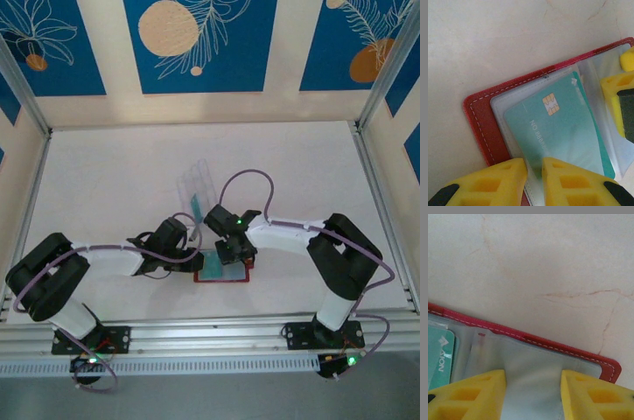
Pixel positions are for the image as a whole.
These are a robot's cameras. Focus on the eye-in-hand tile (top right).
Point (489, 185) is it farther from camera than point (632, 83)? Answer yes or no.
no
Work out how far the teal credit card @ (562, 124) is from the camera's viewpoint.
4.0 inches
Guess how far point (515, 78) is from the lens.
3.7 inches
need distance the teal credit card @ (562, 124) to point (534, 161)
1.0 inches
